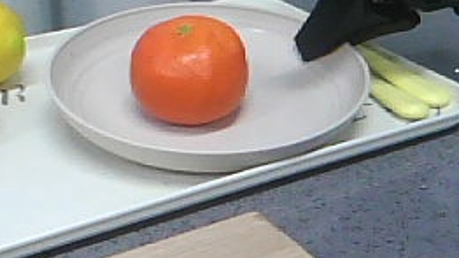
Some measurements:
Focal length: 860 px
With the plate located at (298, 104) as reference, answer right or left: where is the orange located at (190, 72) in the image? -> left
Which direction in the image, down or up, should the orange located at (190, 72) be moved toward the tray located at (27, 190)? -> down
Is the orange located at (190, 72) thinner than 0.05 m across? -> no
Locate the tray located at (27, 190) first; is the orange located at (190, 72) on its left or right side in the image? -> right
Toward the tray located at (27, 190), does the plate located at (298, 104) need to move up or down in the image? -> down
